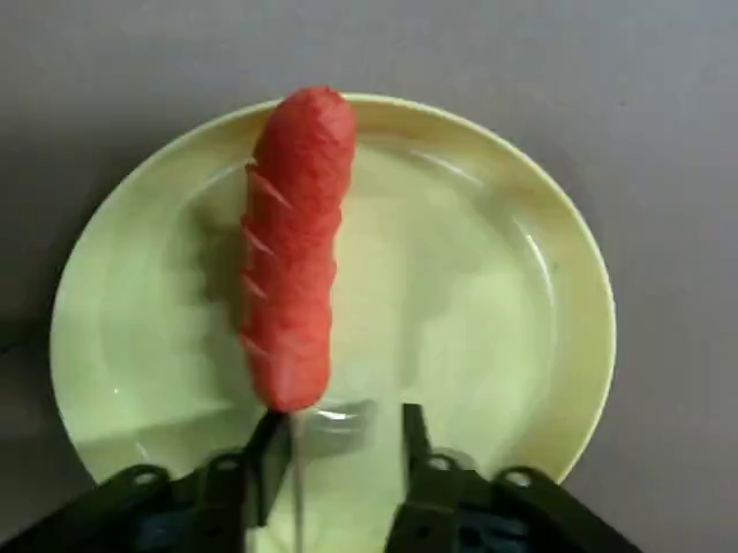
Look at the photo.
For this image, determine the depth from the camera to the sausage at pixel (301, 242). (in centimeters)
11.0 cm
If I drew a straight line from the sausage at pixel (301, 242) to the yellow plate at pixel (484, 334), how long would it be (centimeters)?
8.5 cm
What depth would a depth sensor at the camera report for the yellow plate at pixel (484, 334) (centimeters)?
16.4 cm
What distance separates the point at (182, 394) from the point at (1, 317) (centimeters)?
6.4 cm
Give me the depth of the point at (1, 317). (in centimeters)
14.9 cm
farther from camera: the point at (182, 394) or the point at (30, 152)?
the point at (182, 394)
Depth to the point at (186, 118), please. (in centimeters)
13.3 cm
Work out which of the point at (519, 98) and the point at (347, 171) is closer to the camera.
the point at (347, 171)
